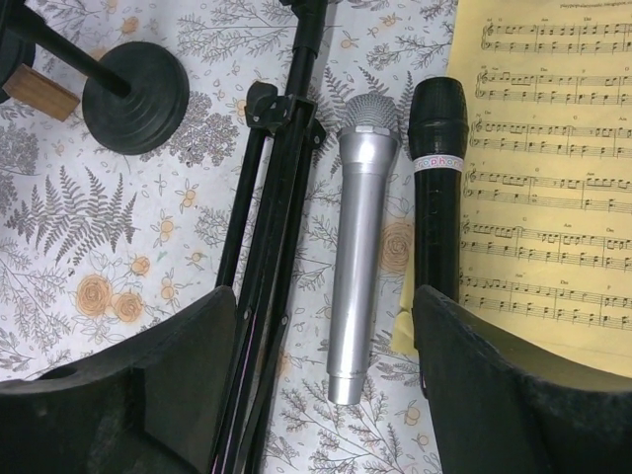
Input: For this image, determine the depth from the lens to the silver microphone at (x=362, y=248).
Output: 31.3 cm
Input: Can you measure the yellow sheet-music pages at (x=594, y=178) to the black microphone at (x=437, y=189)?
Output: 11.9 cm
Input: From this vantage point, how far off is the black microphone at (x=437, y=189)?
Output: 30.5 cm
